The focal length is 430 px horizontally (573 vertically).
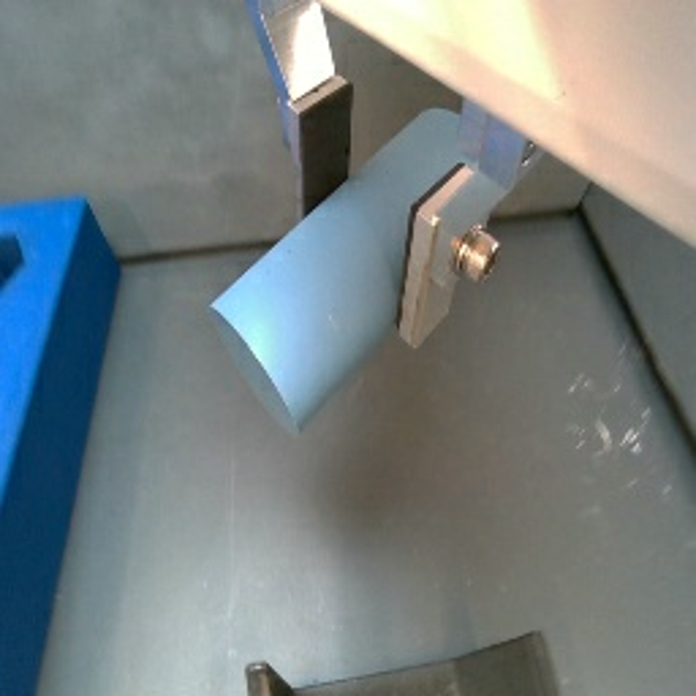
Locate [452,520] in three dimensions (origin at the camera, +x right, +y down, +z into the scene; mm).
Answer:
(58, 65, 217)

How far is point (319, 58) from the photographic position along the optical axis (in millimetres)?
133

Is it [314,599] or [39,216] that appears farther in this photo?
[39,216]

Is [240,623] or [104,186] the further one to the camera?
[104,186]

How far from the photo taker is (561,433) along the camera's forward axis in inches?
9.33

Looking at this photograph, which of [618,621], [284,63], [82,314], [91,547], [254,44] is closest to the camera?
[284,63]

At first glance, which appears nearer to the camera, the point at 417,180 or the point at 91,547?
the point at 417,180

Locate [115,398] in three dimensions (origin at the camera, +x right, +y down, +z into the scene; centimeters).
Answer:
(-13.5, 2.1, 25.5)

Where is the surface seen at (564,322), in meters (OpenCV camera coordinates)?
(0.144, -0.014, 0.271)

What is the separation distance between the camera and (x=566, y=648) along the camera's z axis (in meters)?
0.190

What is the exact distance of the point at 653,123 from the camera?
56 mm

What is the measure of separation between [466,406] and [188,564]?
16.2 centimetres

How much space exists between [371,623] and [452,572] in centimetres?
4.4

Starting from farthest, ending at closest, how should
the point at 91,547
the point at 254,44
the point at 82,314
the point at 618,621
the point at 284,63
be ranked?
the point at 254,44
the point at 82,314
the point at 91,547
the point at 618,621
the point at 284,63

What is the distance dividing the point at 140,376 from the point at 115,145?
0.397 feet

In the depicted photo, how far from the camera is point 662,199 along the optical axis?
6.1cm

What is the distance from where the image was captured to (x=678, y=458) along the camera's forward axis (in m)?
0.229

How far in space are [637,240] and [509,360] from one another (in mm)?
105

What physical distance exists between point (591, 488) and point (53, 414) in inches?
11.02

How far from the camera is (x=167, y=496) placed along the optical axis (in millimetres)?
227

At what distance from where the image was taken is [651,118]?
0.056m

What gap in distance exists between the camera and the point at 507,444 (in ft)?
0.771

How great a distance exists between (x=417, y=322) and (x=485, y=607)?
0.128m
